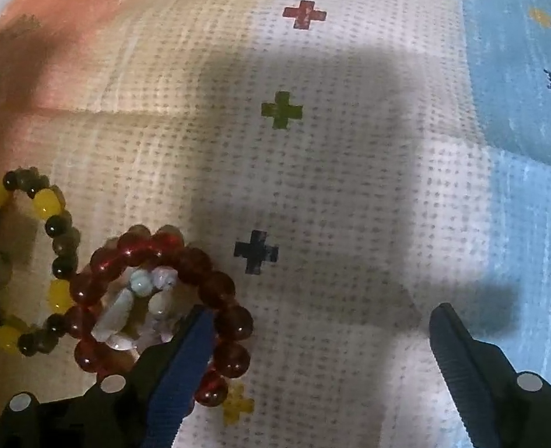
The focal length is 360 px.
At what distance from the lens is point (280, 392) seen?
114mm

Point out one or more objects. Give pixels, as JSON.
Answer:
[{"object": "red bracelet", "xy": [171, 249]}]

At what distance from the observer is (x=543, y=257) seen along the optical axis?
0.117 metres

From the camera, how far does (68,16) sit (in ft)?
0.541

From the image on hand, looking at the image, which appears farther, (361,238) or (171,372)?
(361,238)

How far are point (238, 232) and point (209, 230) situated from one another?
11mm

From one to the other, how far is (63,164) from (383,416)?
6.53 inches

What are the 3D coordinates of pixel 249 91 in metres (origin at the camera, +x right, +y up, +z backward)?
(-0.012, 0.054, -0.142)

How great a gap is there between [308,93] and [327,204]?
0.157ft

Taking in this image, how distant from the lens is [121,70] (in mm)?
151

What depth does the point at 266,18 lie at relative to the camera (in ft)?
0.500

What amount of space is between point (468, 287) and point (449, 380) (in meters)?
0.043

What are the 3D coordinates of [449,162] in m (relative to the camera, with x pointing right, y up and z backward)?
(0.067, 0.024, -0.126)

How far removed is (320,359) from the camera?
11.6 centimetres

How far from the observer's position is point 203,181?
13.5 cm

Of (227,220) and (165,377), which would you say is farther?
(227,220)

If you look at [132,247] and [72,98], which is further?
[72,98]

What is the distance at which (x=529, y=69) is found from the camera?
0.142m
